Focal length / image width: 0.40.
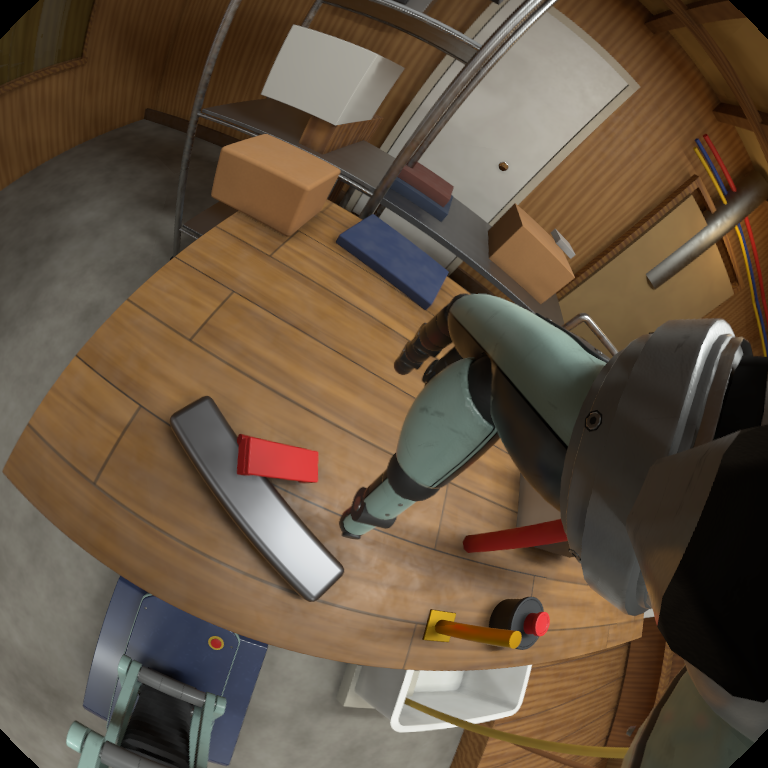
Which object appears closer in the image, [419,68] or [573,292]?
[419,68]

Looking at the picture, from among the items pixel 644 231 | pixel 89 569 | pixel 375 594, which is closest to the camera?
pixel 375 594

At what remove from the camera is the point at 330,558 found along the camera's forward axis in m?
0.35

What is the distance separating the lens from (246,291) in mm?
509

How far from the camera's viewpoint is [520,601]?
1.404 feet

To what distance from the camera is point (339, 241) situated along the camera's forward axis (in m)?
0.69

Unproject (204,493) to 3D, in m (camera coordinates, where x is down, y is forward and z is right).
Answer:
(0.141, 0.339, -0.232)

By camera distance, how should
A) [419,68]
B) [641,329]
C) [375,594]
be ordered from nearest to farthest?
1. [375,594]
2. [419,68]
3. [641,329]

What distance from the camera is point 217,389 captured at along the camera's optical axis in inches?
16.13

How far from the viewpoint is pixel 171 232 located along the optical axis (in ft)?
4.36

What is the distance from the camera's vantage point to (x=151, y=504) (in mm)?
294

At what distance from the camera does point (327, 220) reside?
72.6cm

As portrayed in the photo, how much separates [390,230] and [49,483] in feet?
3.02

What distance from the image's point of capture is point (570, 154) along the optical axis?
150.5 cm

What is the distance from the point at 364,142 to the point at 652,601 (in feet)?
4.90

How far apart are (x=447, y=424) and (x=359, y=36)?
8.751 ft

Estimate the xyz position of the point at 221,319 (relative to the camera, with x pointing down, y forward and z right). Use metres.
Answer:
(-0.107, 0.460, -0.269)

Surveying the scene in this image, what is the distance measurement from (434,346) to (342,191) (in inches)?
98.49

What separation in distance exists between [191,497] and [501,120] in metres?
2.37

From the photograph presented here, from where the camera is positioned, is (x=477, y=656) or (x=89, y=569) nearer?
(x=477, y=656)

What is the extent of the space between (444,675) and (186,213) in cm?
286.6

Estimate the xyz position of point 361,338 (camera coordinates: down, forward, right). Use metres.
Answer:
(-0.088, 0.595, -0.043)

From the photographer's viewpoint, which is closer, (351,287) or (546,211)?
(351,287)
